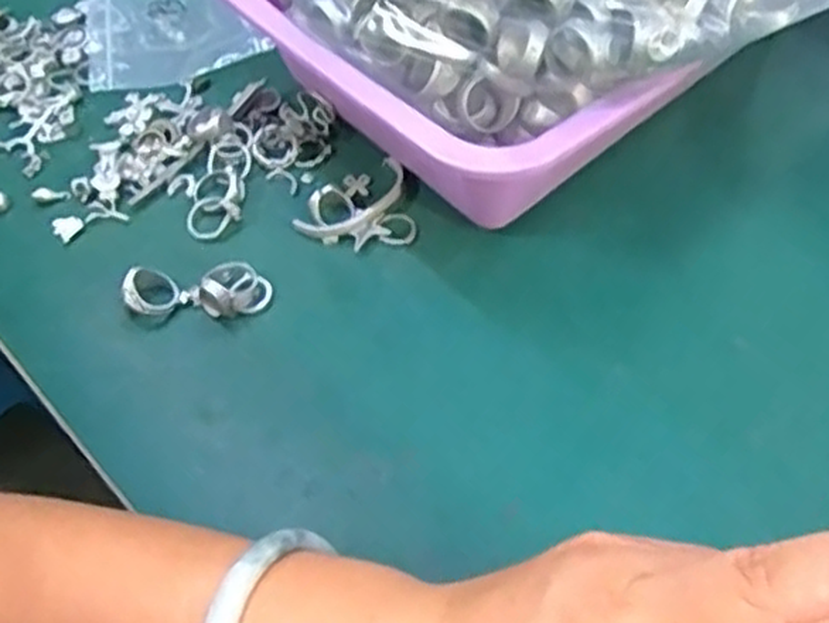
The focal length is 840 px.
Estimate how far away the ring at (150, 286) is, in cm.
40.3
